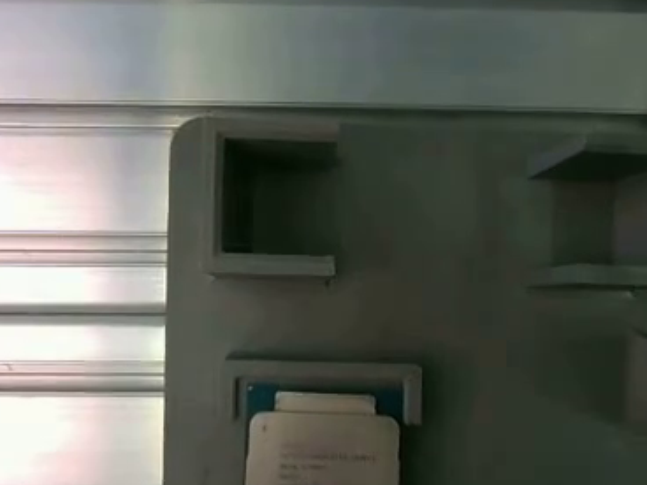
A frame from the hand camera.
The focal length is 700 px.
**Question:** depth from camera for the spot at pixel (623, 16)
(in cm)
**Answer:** approximately 22.6 centimetres

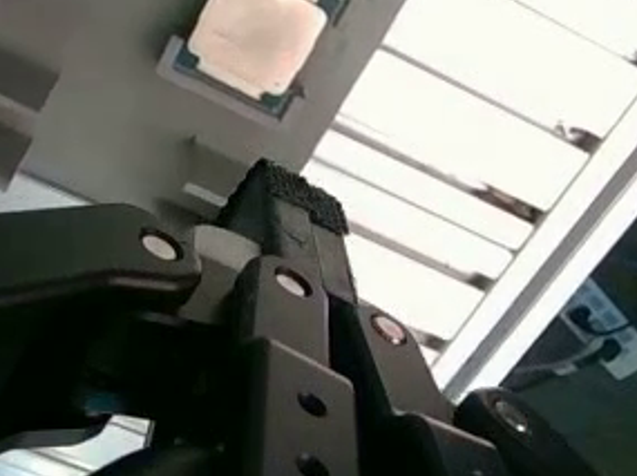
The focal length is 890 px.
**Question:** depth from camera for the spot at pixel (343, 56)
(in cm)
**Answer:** approximately 35.6 centimetres

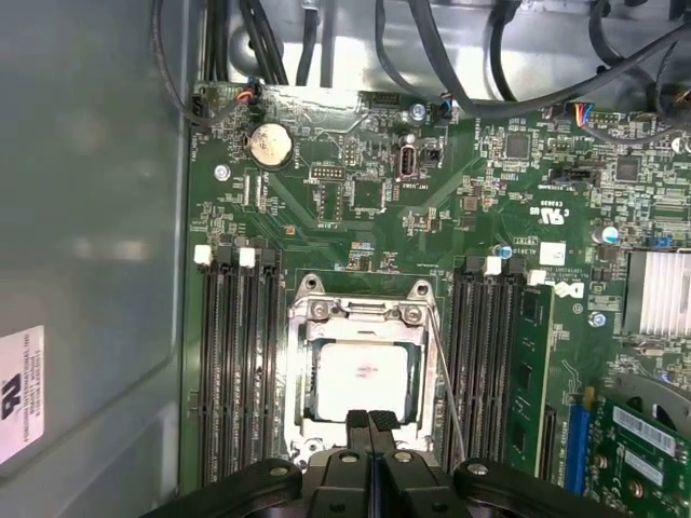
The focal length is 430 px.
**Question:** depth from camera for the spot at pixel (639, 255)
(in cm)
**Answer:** approximately 21.6 centimetres

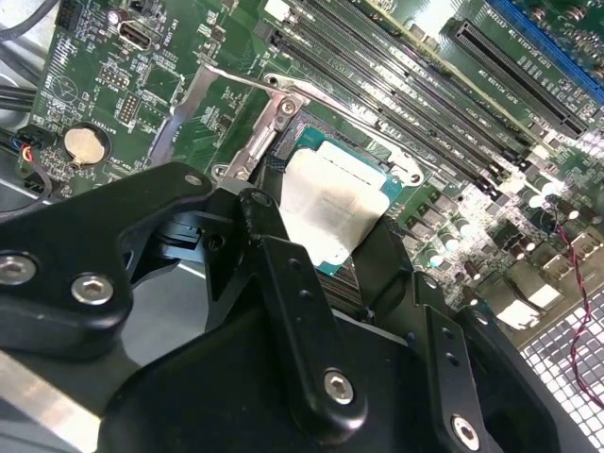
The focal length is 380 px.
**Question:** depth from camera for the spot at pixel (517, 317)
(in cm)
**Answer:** approximately 22.9 centimetres

